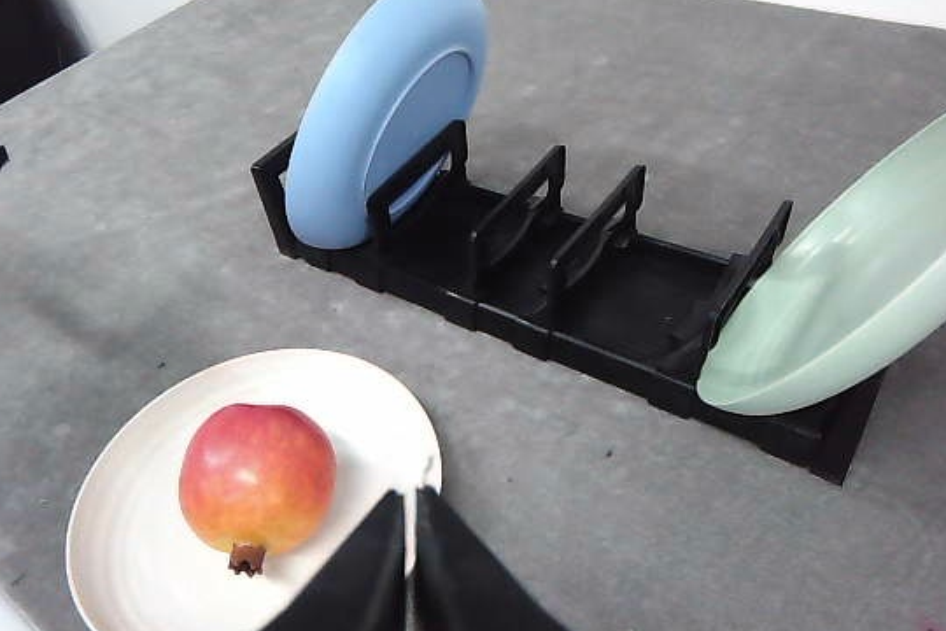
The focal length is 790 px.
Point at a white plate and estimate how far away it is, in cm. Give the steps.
Position in the image: (160, 598)
Opposite edges: (71, 592), (422, 410)
Apparent size = sqrt((422 - 71)^2 + (592 - 410)^2) = 395 px
True size ≈ 20.3 cm
Depth = focal length * true size / apparent size = 790 * 20.3 / 395 = 40.6 cm
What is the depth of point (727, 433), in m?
0.430
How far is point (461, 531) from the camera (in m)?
0.104
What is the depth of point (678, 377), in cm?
43.3
